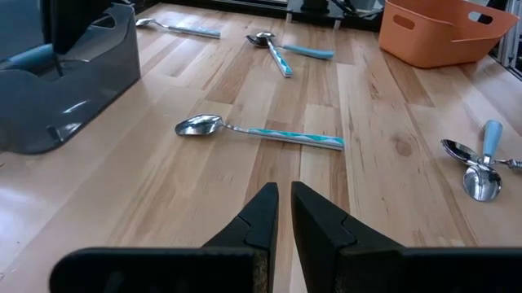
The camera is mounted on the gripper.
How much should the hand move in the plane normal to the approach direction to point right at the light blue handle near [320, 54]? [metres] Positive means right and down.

(0.085, -0.054)

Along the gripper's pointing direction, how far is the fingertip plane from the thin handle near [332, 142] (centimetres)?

16.0

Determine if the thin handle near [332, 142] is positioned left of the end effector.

No

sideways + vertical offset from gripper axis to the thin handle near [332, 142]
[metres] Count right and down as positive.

(0.060, 0.031)

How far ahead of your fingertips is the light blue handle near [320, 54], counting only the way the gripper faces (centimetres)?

37.5

